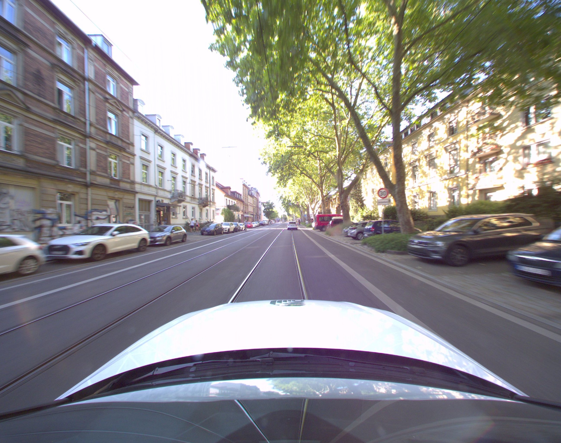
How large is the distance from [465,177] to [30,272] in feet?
96.8

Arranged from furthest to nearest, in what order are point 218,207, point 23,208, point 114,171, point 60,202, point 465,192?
point 218,207 > point 465,192 > point 114,171 > point 60,202 > point 23,208

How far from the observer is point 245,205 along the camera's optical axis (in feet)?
256

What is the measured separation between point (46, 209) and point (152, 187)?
10657 millimetres

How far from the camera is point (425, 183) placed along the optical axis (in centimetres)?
2554

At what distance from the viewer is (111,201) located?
18.1 m

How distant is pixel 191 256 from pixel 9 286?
5.00m

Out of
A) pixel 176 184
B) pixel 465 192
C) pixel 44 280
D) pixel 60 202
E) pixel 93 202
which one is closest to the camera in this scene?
pixel 44 280

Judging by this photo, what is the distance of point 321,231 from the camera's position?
1168 inches

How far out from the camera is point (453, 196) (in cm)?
2196

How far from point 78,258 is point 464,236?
14770 millimetres

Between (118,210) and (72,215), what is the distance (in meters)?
3.80

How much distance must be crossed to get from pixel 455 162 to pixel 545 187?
39.9ft

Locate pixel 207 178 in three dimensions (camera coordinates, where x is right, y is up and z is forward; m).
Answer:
(-14.76, 7.89, 40.26)

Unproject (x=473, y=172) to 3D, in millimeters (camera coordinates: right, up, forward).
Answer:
(17307, 4320, 19252)

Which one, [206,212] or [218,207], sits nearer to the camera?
[206,212]

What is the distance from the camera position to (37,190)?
41.7 feet

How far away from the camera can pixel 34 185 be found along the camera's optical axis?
40.9ft

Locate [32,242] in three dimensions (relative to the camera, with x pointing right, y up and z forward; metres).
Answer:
(-8.76, -0.78, 7.29)

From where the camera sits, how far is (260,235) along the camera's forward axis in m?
22.8

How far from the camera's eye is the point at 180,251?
1209 cm

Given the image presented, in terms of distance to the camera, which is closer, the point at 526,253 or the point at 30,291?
the point at 526,253

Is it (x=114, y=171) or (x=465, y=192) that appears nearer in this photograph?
(x=114, y=171)
